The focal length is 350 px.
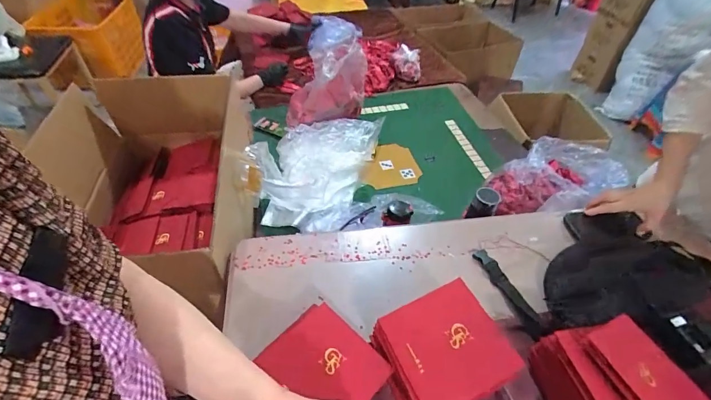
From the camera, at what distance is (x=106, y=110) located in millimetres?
1028

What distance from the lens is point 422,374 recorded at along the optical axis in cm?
46.3

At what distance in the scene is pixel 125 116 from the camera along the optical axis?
3.425ft

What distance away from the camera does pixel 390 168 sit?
1240 mm

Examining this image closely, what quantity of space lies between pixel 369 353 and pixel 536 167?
686 millimetres

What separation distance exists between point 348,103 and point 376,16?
1091 mm

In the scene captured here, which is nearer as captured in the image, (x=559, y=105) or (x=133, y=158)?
(x=133, y=158)

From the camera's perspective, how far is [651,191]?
2.243 ft

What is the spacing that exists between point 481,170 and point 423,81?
54.9cm

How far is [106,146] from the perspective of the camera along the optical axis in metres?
1.05

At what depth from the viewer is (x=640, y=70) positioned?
215.8 cm

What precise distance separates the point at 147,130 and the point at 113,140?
103 mm

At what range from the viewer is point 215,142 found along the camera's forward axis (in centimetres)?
107.7

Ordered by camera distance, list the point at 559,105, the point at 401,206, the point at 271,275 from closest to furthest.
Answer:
the point at 271,275 → the point at 401,206 → the point at 559,105

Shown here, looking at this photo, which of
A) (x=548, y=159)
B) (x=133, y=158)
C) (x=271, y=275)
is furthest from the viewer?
(x=133, y=158)

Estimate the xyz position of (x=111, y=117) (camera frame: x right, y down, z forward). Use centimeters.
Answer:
(-71.8, -24.2, 104.0)

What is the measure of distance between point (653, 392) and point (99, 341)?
1.947 feet

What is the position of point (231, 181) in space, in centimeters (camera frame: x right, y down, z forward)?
(-31.1, -4.5, 88.4)

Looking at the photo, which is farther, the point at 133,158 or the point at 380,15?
the point at 380,15

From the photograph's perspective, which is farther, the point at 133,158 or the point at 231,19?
the point at 231,19

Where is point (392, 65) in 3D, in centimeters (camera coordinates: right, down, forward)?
(17.1, -62.5, 164.7)

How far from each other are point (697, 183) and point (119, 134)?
1.46 metres

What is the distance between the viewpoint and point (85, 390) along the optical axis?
20.6 cm
